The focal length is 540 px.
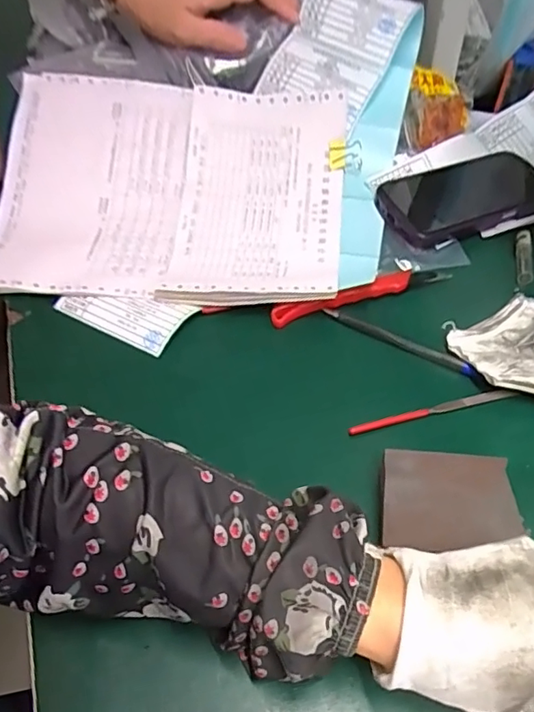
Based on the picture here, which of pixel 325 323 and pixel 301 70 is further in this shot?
pixel 301 70

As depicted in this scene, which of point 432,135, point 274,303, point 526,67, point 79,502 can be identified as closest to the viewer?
point 79,502

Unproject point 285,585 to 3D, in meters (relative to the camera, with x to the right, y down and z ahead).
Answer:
(0.008, 0.097, 0.210)

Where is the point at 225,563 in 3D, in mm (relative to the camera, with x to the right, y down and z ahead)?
(-18, 91, 223)

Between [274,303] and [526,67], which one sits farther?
[526,67]

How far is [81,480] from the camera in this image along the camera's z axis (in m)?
0.24

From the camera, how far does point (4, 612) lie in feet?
1.59

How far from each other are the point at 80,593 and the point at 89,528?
46mm

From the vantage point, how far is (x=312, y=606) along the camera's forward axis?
20.8 centimetres

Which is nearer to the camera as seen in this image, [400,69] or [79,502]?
[79,502]

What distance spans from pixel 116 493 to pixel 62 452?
2.8 centimetres

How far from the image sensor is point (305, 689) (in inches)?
9.49

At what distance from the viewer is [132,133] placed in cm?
59.8

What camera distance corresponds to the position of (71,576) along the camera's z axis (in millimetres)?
243

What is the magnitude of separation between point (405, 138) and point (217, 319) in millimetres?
312

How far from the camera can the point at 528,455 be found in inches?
15.12

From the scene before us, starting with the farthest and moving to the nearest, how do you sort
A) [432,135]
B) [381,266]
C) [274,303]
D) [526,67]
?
[526,67] → [432,135] → [381,266] → [274,303]

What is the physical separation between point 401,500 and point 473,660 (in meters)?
0.11

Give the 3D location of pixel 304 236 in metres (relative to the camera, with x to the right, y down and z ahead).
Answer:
(0.037, -0.093, 0.527)

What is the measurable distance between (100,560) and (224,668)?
0.09 meters

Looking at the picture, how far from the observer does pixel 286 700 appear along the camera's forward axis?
238 mm

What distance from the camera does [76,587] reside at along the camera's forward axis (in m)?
0.25

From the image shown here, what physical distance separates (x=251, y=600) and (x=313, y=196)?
0.42 m
